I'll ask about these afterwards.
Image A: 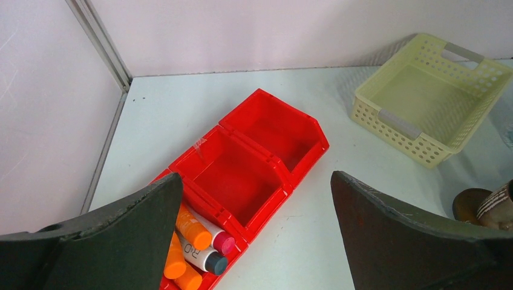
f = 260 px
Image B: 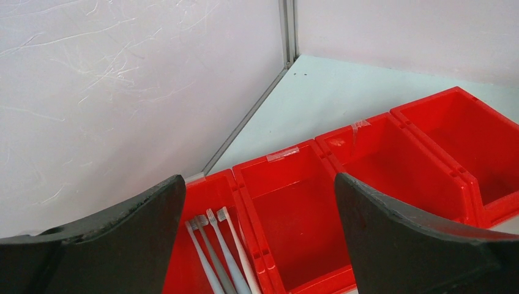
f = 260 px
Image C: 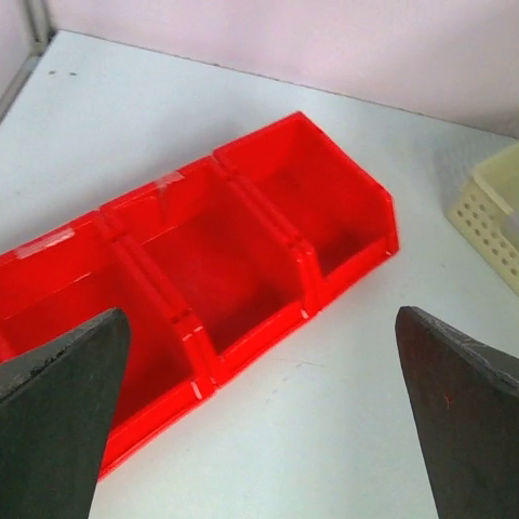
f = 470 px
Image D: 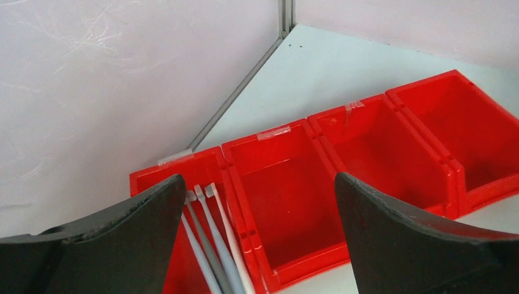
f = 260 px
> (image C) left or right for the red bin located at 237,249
left
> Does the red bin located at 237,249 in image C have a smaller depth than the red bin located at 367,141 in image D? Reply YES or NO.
NO
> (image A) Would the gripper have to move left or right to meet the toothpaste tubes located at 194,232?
left
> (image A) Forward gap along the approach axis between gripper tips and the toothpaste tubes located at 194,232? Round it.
2 inches
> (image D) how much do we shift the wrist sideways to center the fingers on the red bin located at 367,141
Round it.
right by 7 inches
